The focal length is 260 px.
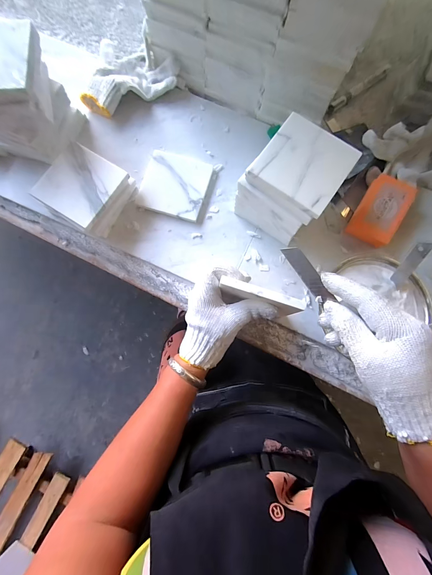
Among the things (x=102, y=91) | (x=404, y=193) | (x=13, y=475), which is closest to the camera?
(x=404, y=193)

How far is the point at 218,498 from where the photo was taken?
0.194 m

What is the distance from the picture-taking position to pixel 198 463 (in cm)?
29.6

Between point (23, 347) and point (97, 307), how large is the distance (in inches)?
14.91

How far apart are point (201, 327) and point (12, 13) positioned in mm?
711

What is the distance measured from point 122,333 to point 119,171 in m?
0.989

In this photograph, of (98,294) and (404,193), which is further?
(98,294)

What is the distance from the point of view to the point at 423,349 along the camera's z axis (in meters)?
0.214

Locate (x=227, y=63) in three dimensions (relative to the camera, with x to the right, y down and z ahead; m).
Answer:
(0.018, -0.347, 0.406)

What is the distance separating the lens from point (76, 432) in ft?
3.783

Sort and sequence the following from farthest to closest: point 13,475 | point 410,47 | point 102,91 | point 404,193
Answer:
point 13,475
point 410,47
point 102,91
point 404,193

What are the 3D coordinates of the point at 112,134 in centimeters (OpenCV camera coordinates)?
(-17.6, -25.9, 44.5)

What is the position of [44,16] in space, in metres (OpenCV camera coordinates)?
(-0.328, -0.519, 0.501)

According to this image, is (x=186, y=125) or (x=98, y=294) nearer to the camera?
(x=186, y=125)

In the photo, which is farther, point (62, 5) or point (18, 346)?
point (18, 346)

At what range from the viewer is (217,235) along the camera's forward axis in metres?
0.415

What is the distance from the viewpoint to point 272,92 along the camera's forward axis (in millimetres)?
407

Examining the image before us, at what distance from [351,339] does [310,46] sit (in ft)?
1.208

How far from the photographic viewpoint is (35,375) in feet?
3.912

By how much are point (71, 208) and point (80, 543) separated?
0.367 meters

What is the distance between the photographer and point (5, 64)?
0.311 metres

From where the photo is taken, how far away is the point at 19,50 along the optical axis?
315mm

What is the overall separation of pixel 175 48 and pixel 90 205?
28.9 cm
